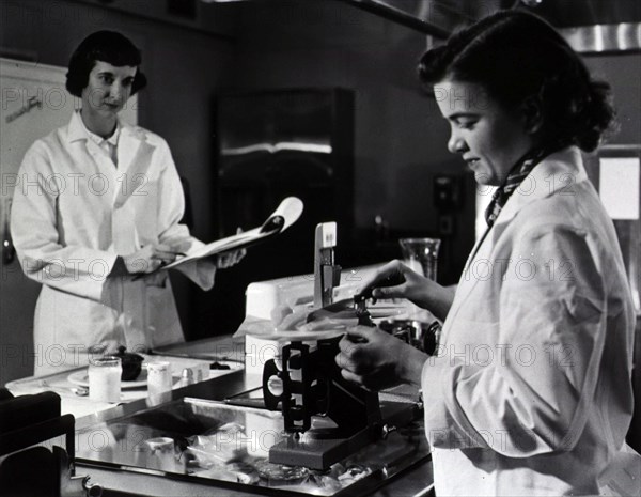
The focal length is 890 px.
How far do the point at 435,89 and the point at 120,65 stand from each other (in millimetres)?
1669

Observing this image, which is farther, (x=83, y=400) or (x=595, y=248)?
(x=83, y=400)

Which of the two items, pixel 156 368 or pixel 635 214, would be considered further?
pixel 635 214

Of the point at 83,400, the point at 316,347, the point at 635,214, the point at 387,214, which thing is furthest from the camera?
the point at 387,214

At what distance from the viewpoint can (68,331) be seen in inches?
111

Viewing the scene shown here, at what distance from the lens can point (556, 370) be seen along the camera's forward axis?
4.42 feet

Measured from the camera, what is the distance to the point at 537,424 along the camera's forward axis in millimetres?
1362

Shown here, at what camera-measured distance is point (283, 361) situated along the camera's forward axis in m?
1.72

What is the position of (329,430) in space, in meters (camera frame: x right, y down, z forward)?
(0.02, 0.38, 1.87)

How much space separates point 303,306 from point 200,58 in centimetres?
166

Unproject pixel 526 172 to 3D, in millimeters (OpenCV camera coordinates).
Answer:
(359, -132, 1557)

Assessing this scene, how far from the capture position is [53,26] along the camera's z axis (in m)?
2.80

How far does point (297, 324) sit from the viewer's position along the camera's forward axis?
1.75m

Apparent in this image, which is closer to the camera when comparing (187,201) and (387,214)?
(187,201)

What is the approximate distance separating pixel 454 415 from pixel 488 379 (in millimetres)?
88

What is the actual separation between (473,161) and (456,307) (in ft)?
0.88

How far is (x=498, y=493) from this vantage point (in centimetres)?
154

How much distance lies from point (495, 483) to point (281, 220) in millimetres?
1461

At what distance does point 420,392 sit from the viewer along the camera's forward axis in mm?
2320

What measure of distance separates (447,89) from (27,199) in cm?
154

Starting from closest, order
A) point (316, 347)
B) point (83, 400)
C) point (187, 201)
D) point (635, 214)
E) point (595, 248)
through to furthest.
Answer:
point (595, 248) < point (316, 347) < point (83, 400) < point (187, 201) < point (635, 214)

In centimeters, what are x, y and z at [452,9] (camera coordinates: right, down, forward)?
(40, -72, 267)

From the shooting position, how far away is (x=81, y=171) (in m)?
2.88
